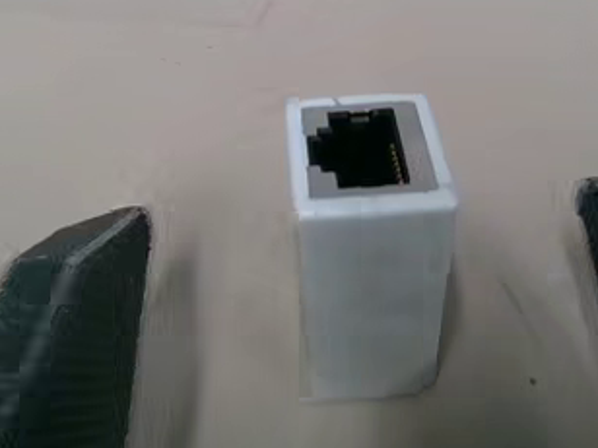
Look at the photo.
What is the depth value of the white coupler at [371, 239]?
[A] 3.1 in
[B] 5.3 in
[A]
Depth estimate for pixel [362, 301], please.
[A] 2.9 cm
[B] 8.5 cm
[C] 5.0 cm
[B]
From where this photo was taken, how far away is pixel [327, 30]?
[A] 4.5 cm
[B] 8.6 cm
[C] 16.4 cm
[C]
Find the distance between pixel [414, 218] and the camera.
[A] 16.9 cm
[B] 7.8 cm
[B]
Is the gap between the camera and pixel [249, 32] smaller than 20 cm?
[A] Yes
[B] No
[A]
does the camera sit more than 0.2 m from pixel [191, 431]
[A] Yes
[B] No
[B]
